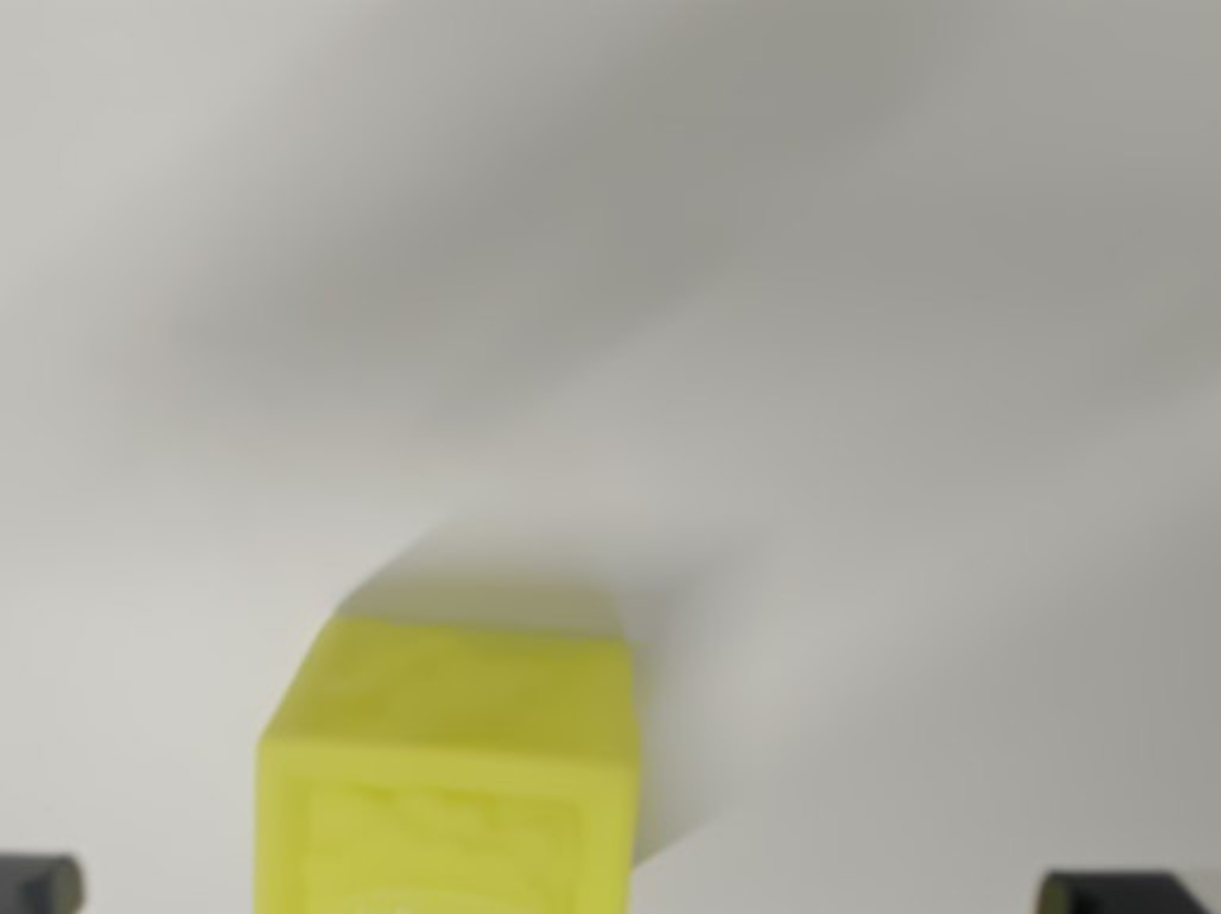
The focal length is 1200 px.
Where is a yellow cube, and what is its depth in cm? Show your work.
Location: (448, 779)
Endpoints: (257, 838), (629, 871)
Apparent size = sqrt((629 - 257)^2 + (871 - 838)^2) = 373 px
Physical size ≈ 5.5 cm
Depth = focal length * physical size / apparent size = 1200 * 5.5 / 373 = 17.7 cm
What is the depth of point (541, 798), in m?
0.175
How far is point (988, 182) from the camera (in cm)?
19.7
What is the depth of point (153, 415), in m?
0.210
